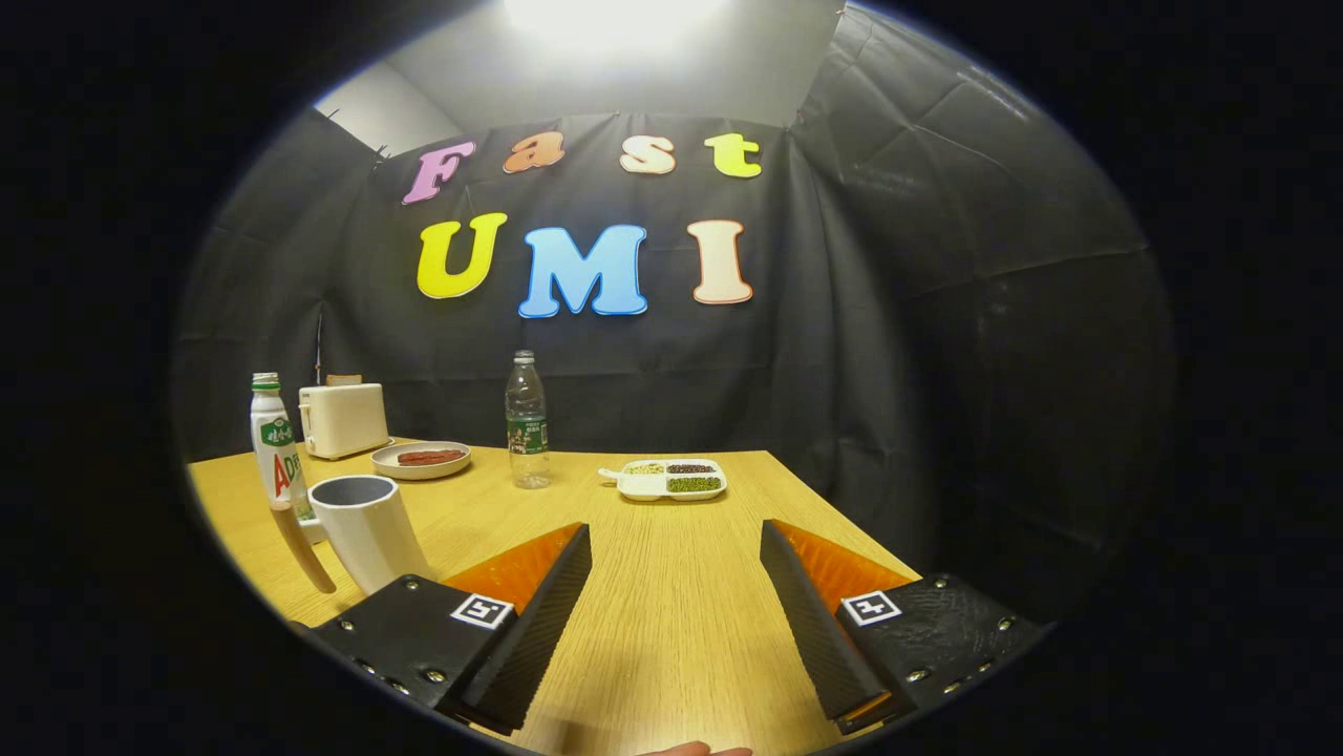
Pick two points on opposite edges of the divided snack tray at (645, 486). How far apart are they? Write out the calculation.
True span ≈ 15.3 cm
Edge pixels: (616, 479), (726, 479)
Span in pixels = 726 - 616 = 110 px
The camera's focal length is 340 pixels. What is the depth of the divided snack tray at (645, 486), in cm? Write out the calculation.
Depth = focal length · true span / span in pixels = 340 · 15.3 / 110 = 47.3 cm
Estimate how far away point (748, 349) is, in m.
0.88
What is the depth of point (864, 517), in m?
0.70
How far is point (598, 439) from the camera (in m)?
0.86
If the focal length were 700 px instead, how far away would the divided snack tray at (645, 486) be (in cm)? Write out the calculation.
Depth = focal length · true span / span in pixels = 700 · 15.3 / 110 = 97.4 cm
